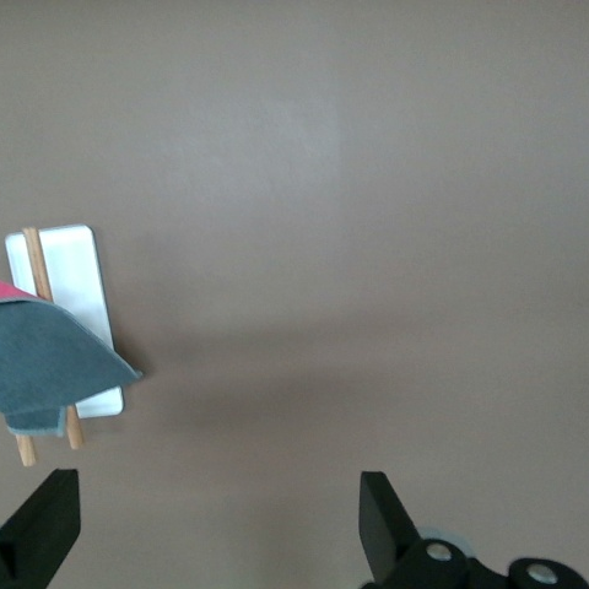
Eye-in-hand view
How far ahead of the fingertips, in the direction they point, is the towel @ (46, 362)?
approximately 315mm
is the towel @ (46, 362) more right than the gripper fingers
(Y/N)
N
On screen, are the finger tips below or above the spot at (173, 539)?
above
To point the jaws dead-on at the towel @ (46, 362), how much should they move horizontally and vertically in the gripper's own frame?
left by 200mm and down by 29mm
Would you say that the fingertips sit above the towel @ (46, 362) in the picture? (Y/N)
N
